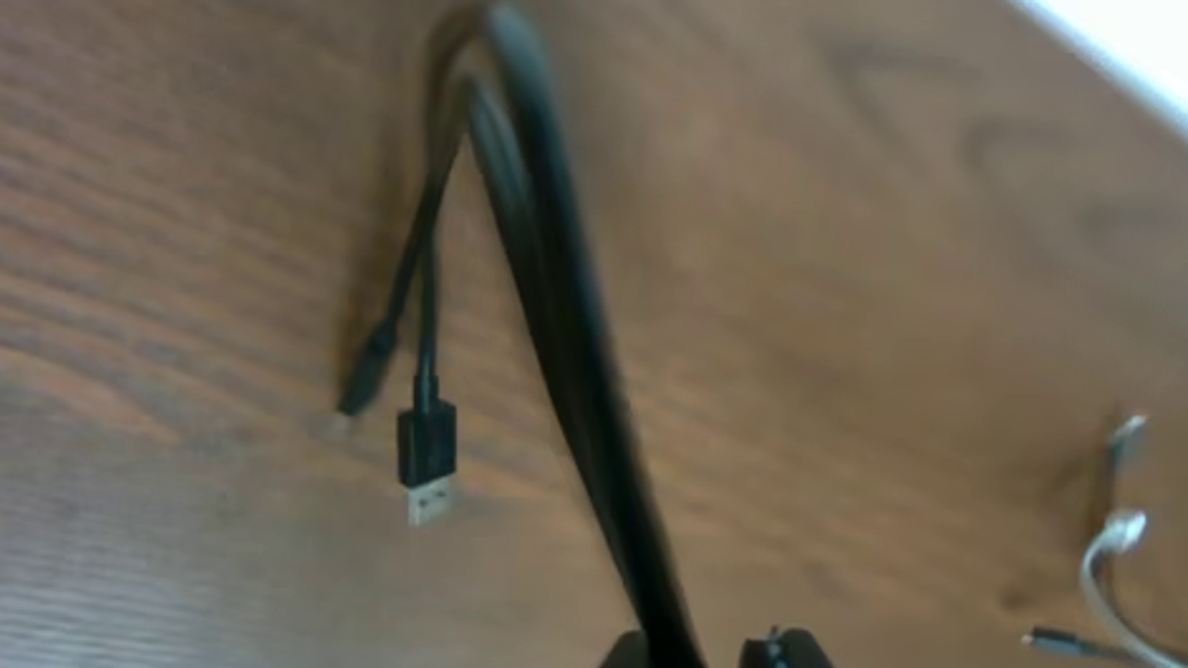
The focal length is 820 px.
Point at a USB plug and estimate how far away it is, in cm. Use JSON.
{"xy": [427, 424], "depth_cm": 29.0}
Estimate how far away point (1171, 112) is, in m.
0.534
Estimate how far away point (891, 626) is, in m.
0.390
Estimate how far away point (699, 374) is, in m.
0.347
